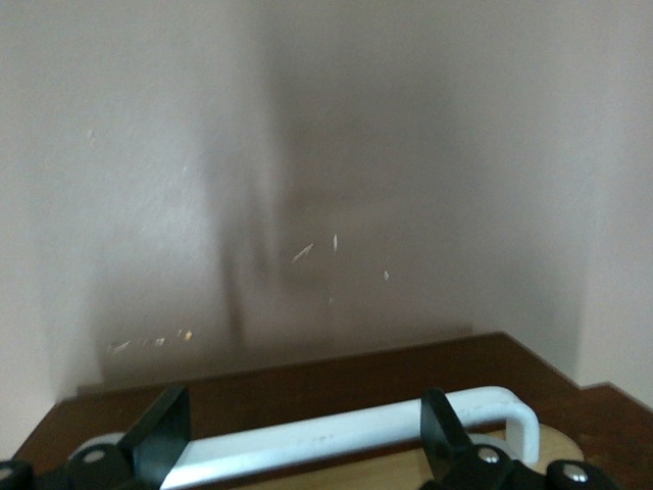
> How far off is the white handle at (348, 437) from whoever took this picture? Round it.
16cm
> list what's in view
scuffed wall, brown wooden surface, white bar, round pale wooden piece, black gripper parts with screws
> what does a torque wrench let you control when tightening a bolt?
how much torque is applied
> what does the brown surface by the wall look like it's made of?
dark stained wood
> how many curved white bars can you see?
There is one curved white bar.
